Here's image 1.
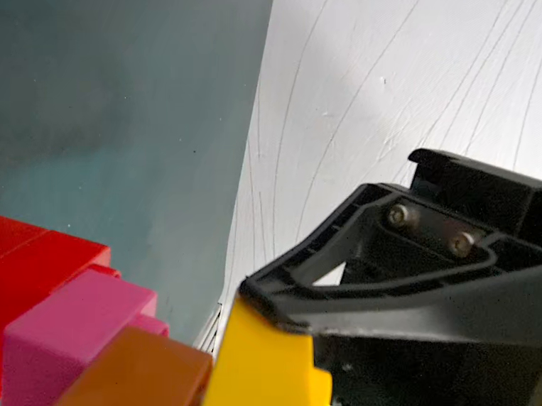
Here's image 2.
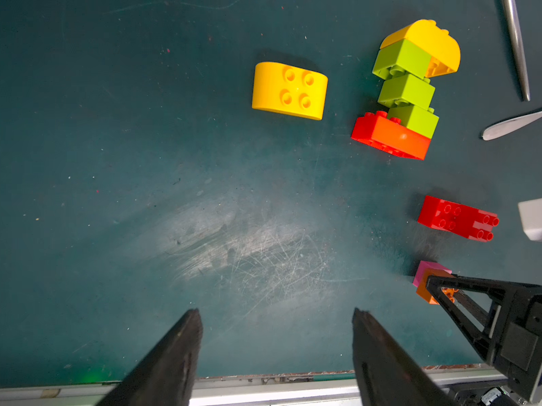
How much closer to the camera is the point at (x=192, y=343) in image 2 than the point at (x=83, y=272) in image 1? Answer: 0.029 m
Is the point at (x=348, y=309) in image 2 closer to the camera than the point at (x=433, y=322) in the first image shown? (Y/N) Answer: N
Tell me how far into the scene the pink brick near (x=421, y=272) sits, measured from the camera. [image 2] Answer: 0.274 m
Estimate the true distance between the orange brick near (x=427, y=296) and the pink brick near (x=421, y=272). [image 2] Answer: 0.027 m
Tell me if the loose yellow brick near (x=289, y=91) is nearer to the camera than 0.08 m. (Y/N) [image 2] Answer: N
